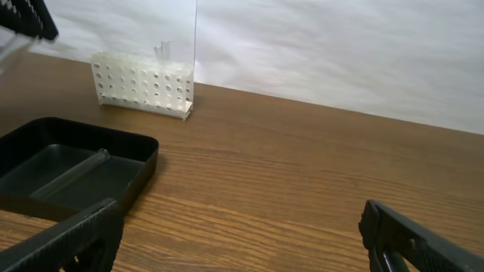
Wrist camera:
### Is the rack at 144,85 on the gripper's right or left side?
left

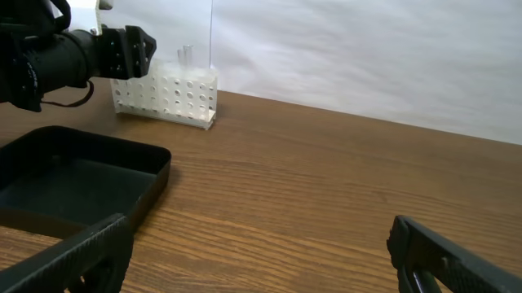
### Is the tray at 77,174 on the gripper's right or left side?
left

